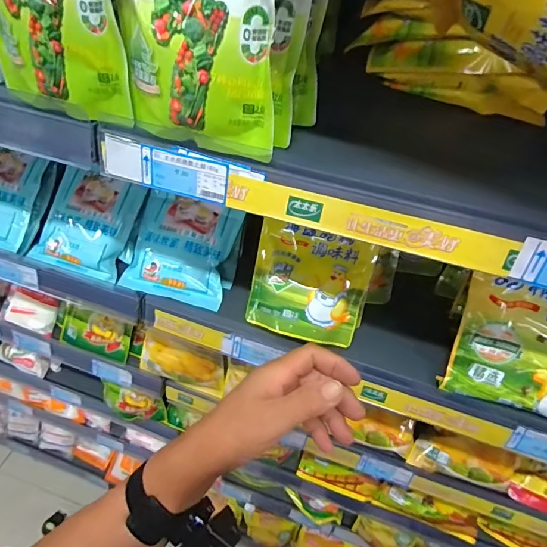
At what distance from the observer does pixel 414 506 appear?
28.94 inches

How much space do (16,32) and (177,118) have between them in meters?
0.155

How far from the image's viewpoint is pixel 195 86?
0.311m

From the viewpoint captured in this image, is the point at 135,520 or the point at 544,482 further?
the point at 544,482

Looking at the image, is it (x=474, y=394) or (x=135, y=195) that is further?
(x=135, y=195)

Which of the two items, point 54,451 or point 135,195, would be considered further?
point 54,451

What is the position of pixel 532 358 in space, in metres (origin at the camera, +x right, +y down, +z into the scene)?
(0.289, 0.094, 0.448)

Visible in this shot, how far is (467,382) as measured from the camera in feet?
1.520

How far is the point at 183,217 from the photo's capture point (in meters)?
0.566

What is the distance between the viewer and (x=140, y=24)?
0.308 m

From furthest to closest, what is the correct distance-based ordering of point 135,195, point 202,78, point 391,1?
point 135,195 > point 391,1 > point 202,78

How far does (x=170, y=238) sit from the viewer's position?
56.2 cm

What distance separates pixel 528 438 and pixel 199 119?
494 mm

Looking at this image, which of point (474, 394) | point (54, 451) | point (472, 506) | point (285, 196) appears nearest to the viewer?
point (285, 196)

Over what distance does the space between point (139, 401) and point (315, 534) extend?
2.101ft

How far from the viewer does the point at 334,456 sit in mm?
775

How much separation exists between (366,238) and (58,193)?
481mm

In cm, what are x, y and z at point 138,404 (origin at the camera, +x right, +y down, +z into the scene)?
(-27.9, 27.1, 83.4)

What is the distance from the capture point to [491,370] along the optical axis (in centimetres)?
45.9

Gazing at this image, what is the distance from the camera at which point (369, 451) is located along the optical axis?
65.0 cm

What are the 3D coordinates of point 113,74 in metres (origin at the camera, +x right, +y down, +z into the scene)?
(-0.137, -0.170, 0.344)

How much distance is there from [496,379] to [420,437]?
24.4 centimetres

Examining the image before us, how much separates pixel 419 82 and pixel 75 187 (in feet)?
1.588
